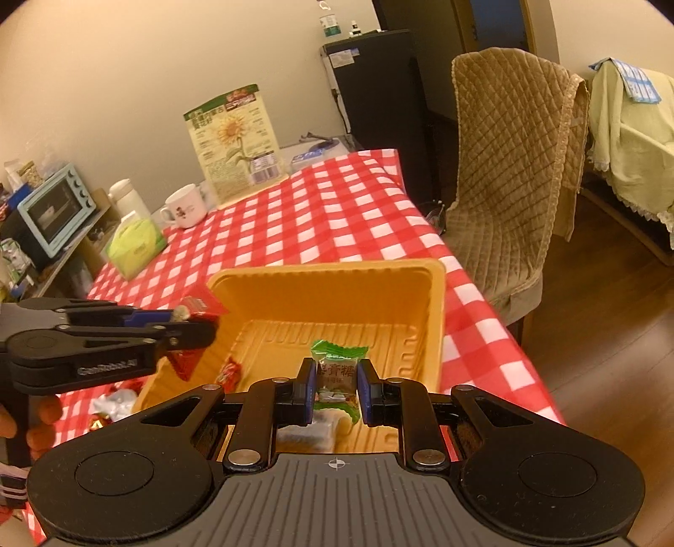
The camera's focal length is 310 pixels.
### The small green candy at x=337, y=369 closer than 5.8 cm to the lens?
no

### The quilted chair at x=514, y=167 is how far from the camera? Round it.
I'd estimate 67 cm.

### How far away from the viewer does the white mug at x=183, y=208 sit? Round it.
65 cm from the camera.

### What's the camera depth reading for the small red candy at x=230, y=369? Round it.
Around 32 cm.

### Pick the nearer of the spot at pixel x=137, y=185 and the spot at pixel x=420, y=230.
The spot at pixel x=420, y=230 is closer.

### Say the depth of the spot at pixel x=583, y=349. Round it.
90 cm or so.

